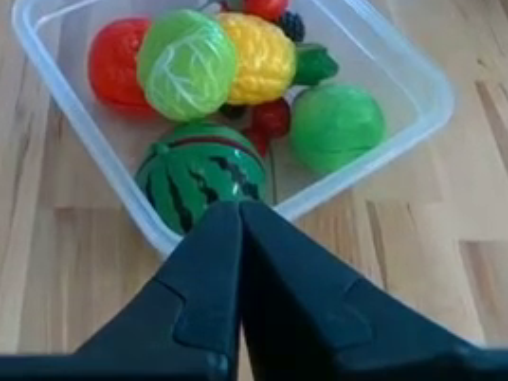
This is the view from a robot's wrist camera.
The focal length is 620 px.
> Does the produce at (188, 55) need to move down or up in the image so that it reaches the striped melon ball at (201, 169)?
down
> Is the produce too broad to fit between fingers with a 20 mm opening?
yes
